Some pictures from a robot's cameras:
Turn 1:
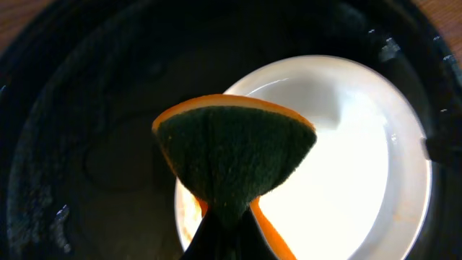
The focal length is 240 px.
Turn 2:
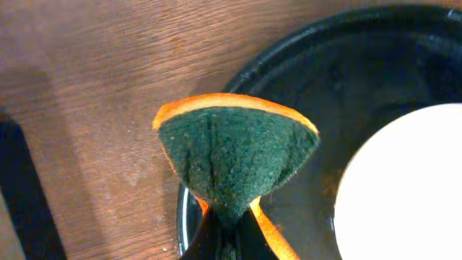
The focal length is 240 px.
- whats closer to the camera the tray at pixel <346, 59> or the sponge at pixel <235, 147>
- the sponge
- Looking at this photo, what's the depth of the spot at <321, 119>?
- 214 mm
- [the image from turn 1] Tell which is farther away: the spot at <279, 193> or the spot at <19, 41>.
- the spot at <279, 193>
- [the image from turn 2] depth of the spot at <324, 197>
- 218 mm
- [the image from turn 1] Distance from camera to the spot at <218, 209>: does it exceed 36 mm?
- yes
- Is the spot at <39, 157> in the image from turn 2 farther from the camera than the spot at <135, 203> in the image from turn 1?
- yes
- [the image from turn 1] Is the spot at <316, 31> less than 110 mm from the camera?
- no
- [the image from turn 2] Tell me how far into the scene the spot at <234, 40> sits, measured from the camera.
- 216 mm
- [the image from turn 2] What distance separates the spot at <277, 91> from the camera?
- 213 mm
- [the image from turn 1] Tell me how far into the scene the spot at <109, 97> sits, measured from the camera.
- 154 mm
